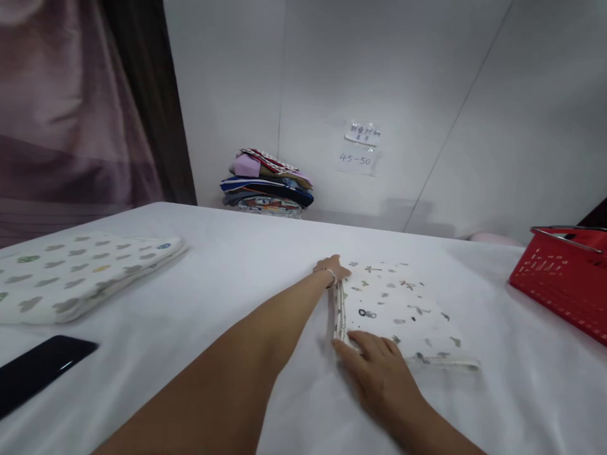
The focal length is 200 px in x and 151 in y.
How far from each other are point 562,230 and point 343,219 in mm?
1142

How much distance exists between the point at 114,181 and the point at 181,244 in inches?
44.35

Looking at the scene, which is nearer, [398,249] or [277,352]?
[277,352]

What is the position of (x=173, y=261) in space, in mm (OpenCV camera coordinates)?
(-325, 115, 560)

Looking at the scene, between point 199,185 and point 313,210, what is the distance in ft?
2.43

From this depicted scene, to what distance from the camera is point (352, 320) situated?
1.172 feet

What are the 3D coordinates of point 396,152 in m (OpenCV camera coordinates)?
(0.589, -0.636, 1.173)

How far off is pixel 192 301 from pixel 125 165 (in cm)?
141.1

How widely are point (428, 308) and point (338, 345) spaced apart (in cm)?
23.3

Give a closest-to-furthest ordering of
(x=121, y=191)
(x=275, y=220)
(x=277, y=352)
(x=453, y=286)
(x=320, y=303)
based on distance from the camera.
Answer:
(x=277, y=352)
(x=320, y=303)
(x=453, y=286)
(x=275, y=220)
(x=121, y=191)

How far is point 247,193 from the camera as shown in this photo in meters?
1.04

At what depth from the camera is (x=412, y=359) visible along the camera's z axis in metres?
0.28

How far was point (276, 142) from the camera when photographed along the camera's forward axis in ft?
3.84

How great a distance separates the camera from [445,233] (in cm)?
153.0

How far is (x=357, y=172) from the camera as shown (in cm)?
126.9

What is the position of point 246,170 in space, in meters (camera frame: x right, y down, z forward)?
(-0.267, -0.365, 1.009)

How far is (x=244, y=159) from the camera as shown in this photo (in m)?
1.03

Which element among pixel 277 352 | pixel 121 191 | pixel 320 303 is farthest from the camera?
pixel 121 191

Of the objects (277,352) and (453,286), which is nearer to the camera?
(277,352)

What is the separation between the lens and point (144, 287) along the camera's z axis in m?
0.47

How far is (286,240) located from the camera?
0.66 meters

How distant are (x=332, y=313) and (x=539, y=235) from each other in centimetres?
60.1
